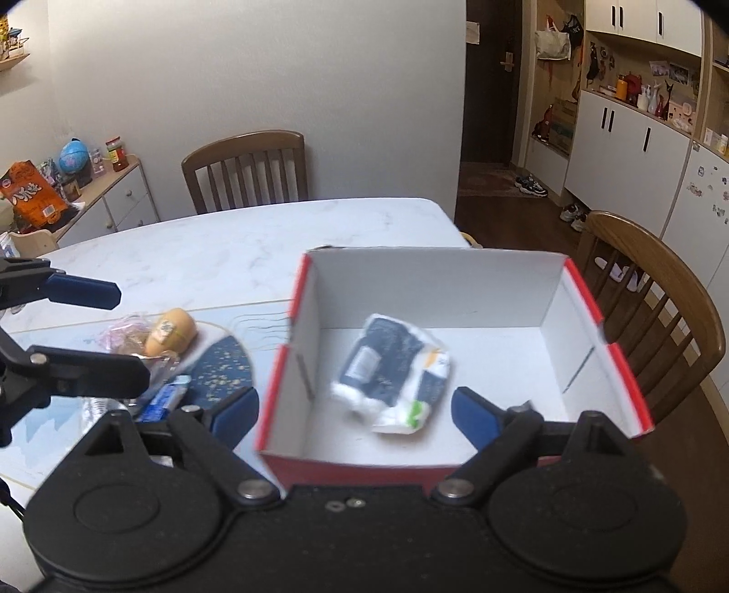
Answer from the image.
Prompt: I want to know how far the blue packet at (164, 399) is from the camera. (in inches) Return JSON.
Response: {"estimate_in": 11.9}

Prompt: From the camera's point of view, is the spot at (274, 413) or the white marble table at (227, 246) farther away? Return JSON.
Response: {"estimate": "white marble table at (227, 246)"}

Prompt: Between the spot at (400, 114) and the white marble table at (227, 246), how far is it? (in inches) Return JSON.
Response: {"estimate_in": 35.4}

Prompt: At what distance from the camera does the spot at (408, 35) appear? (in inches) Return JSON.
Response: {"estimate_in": 34.5}

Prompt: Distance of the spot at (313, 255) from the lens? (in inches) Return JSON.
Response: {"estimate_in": 13.1}

